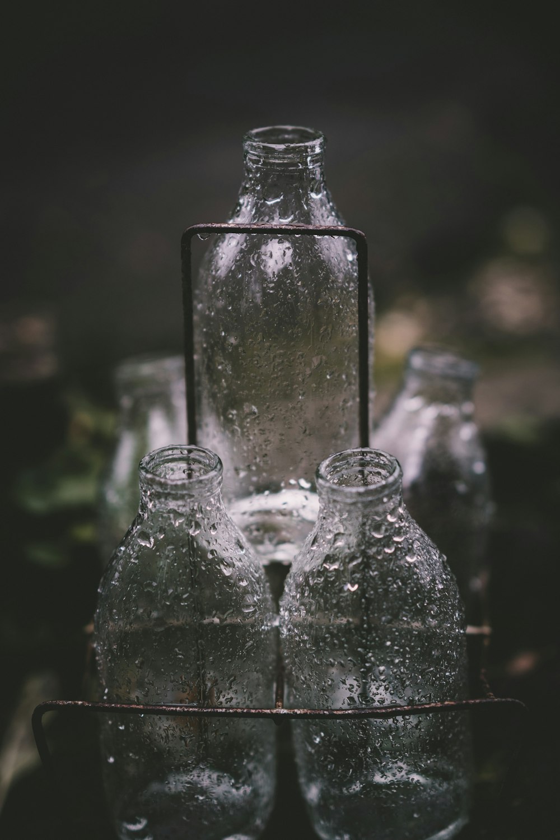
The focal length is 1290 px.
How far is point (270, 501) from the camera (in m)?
0.647
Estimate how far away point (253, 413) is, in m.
0.628
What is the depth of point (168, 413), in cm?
75.3
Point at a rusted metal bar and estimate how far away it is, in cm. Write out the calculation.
Pixel: (253, 714)
Endpoints: (32, 717), (526, 707)
Size in pixels = √((526 − 32)² + (717 − 707)²) = 494 px
Actual size ≈ 21.4 cm
Depth = focal length × actual size / size in pixels = 1290 × 21.4 / 494 = 55.9 cm
